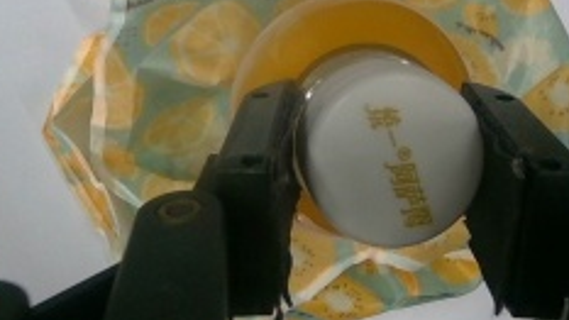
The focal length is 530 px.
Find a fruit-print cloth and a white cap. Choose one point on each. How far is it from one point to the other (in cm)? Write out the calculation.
Fruit-print cloth: at (135, 128), depth ≈ 28.9 cm
White cap: at (391, 142), depth ≈ 8.9 cm
Difference in the image plane ≈ 11.4 cm
Depth difference = 28.9 - 8.9 = 20.0 cm
Distance = sqrt(difference in the image plane^2 + depth difference^2) = sqrt(11.4^2 + 20.0^2) = 23.0 cm
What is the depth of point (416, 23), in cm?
13.3
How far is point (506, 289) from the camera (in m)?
0.083
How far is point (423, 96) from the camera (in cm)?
8.9
